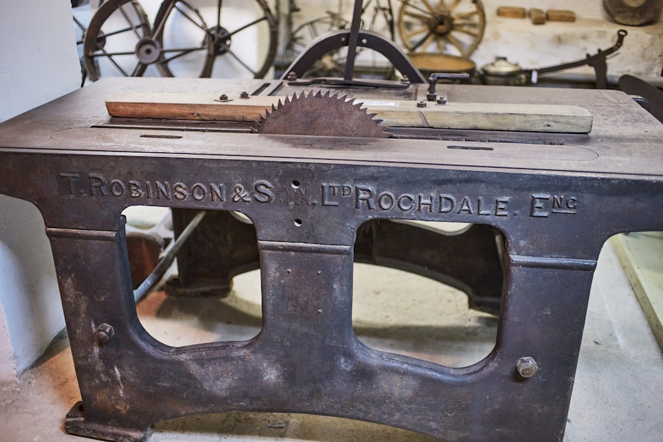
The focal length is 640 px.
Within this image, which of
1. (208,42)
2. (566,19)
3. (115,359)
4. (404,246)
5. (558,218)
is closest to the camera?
(558,218)

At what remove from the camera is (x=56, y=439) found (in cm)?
182

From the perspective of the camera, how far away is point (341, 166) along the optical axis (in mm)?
1404

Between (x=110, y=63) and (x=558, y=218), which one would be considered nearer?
(x=558, y=218)

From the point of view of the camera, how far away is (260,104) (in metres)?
1.76

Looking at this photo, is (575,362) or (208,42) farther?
(208,42)

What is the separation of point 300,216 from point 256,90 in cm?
75

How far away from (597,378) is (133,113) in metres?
1.67

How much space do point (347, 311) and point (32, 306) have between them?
1.13m

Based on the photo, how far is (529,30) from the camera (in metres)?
5.04

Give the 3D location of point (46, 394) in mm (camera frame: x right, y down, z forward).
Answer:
(-884, 538, 1977)

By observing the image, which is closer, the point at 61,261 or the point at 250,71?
the point at 61,261

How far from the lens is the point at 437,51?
526 cm

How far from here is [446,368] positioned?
1629 mm

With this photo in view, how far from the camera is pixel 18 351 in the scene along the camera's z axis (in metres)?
2.03

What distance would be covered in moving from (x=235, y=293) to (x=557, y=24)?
12.2 feet

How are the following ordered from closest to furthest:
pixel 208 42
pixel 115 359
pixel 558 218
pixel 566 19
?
pixel 558 218, pixel 115 359, pixel 208 42, pixel 566 19

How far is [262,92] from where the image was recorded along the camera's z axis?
2051mm

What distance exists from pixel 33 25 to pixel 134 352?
105 cm

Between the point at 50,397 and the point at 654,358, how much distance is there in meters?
1.99

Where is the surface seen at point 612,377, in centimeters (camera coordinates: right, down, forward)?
(93, 52, 211)

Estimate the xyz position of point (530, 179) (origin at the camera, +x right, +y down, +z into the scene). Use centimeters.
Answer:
(42, -9, 136)

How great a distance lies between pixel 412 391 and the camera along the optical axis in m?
1.64
